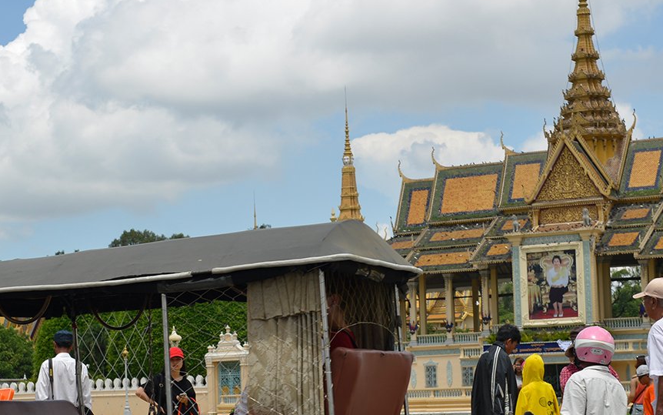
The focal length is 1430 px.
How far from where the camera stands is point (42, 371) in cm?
1129

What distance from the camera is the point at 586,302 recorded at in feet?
207

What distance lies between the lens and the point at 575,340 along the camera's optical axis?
365 inches

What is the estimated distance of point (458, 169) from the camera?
230ft

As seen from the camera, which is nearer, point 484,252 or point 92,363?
point 92,363

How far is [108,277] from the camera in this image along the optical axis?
6.90 meters

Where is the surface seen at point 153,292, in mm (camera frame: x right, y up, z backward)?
(-890, -423, -7128)

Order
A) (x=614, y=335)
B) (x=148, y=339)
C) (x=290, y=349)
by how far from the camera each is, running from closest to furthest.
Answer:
(x=290, y=349) < (x=148, y=339) < (x=614, y=335)

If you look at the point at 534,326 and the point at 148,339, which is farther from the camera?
the point at 534,326

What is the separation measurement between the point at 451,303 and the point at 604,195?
9734 millimetres

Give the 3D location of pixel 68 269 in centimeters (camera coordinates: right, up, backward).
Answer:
(-133, -31, -717)

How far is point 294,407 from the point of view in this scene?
663cm

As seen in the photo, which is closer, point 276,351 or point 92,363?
point 276,351

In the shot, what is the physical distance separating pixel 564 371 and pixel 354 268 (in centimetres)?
1018

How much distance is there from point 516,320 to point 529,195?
5.91 meters

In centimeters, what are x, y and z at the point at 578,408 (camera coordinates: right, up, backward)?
(152, -124, -890)

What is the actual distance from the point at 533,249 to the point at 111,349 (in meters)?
56.0

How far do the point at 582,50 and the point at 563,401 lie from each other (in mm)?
62849

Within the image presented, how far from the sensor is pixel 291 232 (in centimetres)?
704

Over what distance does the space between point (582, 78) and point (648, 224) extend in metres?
9.20

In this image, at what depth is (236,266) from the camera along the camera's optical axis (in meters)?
6.62

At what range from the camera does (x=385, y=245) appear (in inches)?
293

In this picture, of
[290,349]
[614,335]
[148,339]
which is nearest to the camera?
[290,349]
